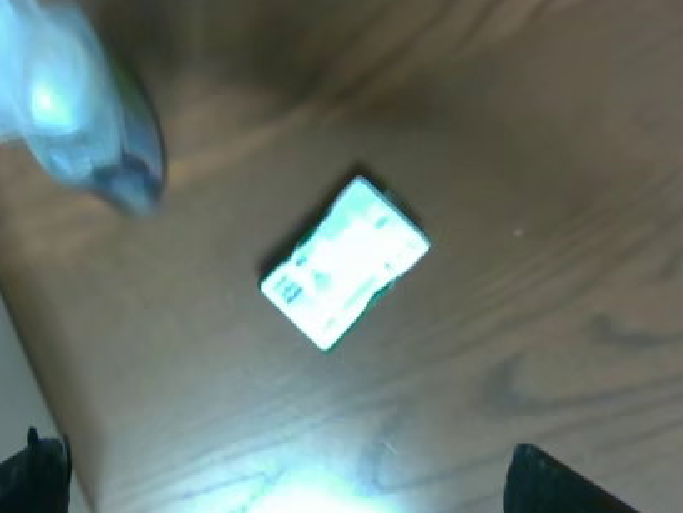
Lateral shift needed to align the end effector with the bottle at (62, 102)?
From here, 8.6 centimeters left.
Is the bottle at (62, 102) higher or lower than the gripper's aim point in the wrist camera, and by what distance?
Nudge it 5.0 centimeters up.
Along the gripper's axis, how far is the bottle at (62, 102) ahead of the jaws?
Estimated 14.3 centimeters.
